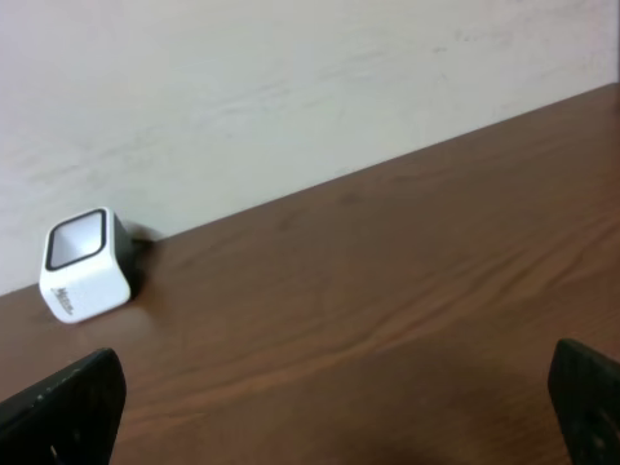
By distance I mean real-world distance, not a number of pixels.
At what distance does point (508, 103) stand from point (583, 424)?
0.597m

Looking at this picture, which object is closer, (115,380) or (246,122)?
(115,380)

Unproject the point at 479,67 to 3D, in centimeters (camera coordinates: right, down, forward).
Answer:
(23.2, -22.4, 55.6)

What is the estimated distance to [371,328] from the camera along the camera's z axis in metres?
0.337

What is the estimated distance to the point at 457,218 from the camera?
1.396 feet

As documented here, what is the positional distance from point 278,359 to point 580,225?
28.8 cm

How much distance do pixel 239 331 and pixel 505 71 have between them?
19.32 inches

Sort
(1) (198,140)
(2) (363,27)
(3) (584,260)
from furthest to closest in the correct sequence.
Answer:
(1) (198,140)
(2) (363,27)
(3) (584,260)

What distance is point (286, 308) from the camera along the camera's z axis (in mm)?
395

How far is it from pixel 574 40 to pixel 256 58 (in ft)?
1.421

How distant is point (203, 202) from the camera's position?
23.64 inches

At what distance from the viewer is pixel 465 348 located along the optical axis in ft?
0.957

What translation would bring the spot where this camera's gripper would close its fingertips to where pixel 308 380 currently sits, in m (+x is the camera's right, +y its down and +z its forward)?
(-0.006, 0.077, 0.221)

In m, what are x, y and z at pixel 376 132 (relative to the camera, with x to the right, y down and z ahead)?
(0.094, -0.140, 0.582)

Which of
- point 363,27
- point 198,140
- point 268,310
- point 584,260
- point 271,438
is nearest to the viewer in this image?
point 271,438

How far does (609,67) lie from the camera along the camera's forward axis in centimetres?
57.6

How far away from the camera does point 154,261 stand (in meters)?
0.567

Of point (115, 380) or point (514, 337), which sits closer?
point (115, 380)

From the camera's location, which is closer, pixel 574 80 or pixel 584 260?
pixel 584 260

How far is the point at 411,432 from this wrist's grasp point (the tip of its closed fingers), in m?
0.192

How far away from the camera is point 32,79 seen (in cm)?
50.7

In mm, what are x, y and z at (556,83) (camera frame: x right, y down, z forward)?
(352, -214, 578)

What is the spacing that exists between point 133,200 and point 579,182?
21.51 inches

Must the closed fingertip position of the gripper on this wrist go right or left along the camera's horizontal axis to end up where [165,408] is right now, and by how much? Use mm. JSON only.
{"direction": "left", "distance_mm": 119}

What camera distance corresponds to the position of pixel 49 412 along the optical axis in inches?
2.83

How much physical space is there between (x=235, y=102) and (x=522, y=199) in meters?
0.362

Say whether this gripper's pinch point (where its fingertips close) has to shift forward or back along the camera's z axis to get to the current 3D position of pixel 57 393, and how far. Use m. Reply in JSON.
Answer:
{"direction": "back", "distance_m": 0.019}
